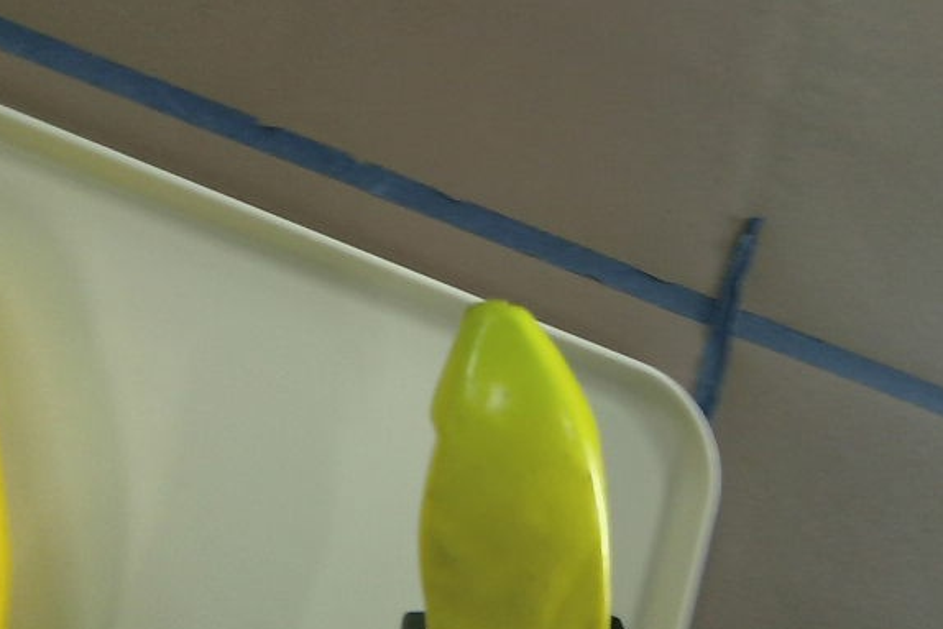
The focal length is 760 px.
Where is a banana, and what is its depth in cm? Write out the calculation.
Location: (513, 521)
Edge pixels: (429, 470), (603, 470)
Size in the image = 603 - 429 = 174 px
Real size ≈ 3.0 cm
Distance = focal length * real size / size in the image = 760 * 3.0 / 174 = 13.1 cm
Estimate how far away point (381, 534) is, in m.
0.25
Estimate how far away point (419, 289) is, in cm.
25.8
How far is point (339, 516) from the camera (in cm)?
24.4
